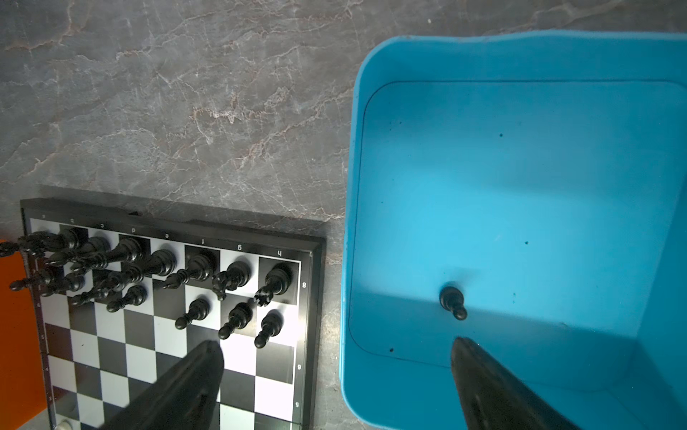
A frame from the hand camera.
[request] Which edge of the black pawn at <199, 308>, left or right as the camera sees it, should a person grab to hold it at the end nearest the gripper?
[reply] Right.
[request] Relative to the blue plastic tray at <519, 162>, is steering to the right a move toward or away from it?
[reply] Toward.
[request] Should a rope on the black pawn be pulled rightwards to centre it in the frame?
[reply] Yes.
